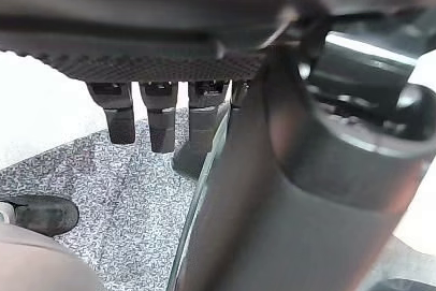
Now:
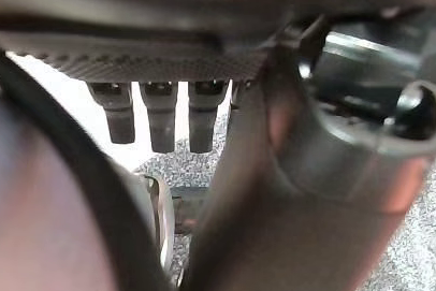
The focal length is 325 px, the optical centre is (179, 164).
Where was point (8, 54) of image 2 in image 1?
on the gripper
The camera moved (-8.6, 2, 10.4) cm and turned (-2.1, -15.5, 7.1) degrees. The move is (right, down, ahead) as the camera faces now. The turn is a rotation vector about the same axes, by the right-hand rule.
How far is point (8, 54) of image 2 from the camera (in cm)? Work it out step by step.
Match in image 1: it moves with the camera, so can't triangulate
Depth by eye ~ 7.3 cm
